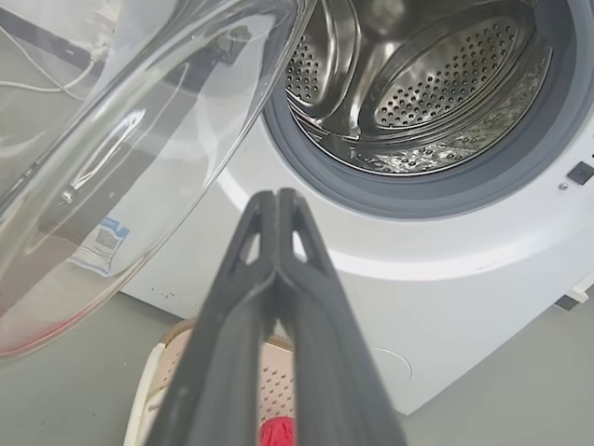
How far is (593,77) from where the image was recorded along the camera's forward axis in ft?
1.453

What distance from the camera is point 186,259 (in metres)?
0.606

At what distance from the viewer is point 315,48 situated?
801 mm

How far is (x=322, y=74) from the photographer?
0.837m

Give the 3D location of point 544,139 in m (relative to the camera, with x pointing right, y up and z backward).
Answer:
(0.263, 0.089, -0.488)

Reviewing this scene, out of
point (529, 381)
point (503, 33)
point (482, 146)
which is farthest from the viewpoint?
point (529, 381)

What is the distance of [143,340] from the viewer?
648 mm

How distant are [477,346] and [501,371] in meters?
0.439

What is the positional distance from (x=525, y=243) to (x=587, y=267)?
0.257 feet

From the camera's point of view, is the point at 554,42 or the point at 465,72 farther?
the point at 465,72

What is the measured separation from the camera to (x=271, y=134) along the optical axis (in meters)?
0.514

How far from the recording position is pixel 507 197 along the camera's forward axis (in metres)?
0.533

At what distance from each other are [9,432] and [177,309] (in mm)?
238

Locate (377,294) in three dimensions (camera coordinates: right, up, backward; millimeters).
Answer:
(102, -91, -609)

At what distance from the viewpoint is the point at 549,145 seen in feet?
1.610

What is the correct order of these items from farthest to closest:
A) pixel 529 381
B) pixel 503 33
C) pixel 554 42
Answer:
1. pixel 529 381
2. pixel 503 33
3. pixel 554 42

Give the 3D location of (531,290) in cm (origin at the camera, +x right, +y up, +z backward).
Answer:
(29.0, -8.3, -58.4)

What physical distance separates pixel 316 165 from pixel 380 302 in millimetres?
208

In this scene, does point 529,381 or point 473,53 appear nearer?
point 473,53

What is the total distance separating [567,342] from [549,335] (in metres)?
0.063

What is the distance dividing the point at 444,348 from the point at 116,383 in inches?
17.24

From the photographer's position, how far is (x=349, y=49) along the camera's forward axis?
0.811 meters
